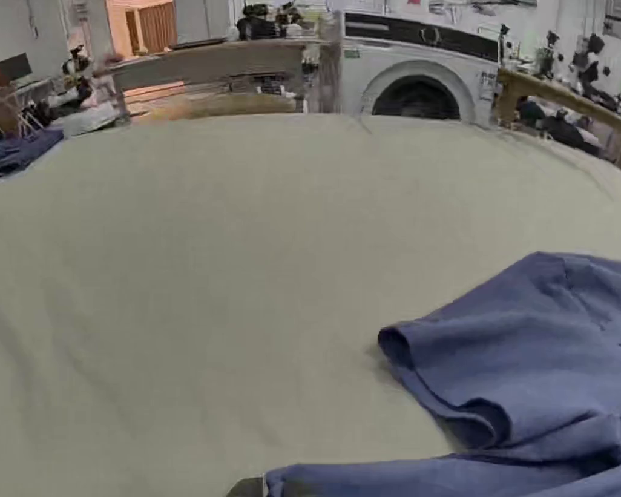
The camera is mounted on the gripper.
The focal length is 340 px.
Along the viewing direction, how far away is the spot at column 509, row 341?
19 centimeters
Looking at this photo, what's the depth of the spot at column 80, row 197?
40 centimeters
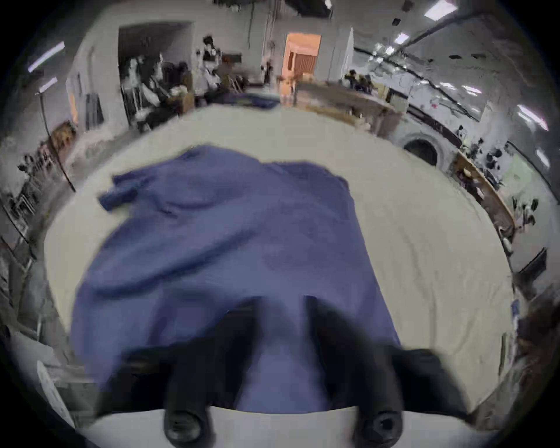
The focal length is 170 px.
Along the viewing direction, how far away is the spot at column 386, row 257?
22 centimeters
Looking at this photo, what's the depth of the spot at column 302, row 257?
19 centimeters
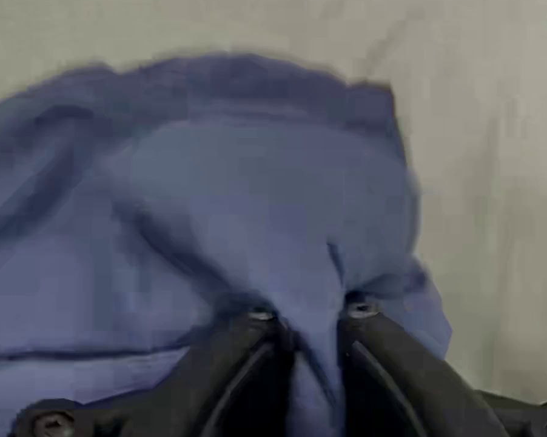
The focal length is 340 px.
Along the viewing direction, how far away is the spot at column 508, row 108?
23 centimeters
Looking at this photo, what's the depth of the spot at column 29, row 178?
14 centimeters
